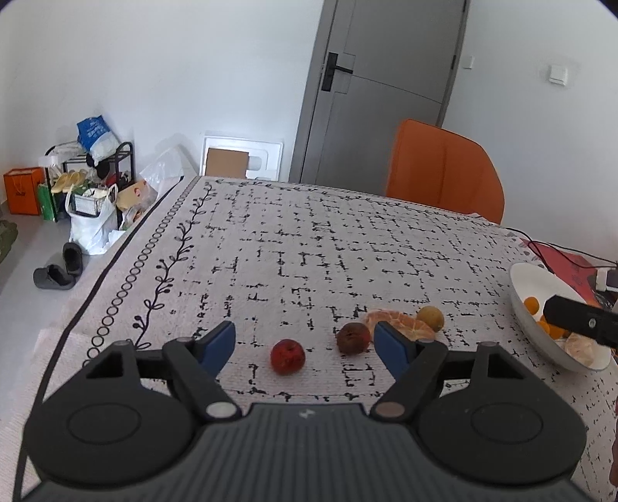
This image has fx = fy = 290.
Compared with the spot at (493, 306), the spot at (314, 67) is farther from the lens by 1029 millimeters.
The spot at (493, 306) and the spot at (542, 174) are 988 millimeters apart.
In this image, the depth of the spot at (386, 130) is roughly 1567 millimeters.
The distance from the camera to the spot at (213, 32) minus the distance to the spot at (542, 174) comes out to 315 millimeters.
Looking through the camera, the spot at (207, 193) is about 398 millimeters away.
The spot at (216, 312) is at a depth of 217 millimeters.
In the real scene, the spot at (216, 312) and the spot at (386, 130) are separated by 1669 millimeters, point to point.
